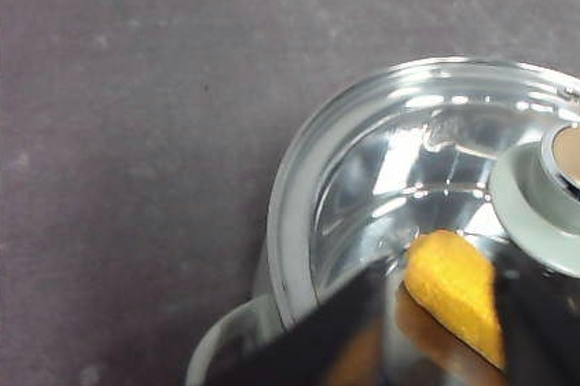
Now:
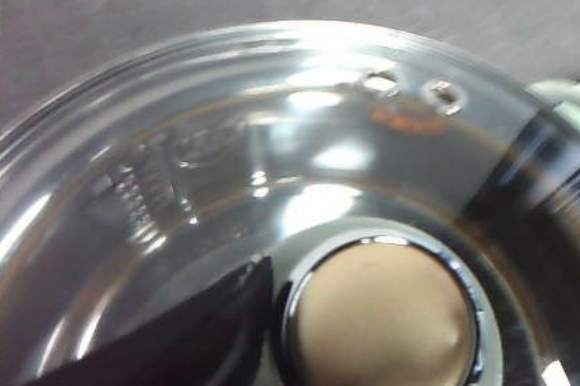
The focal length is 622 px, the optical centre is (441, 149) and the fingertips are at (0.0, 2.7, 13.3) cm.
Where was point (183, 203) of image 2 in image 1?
[417, 178]
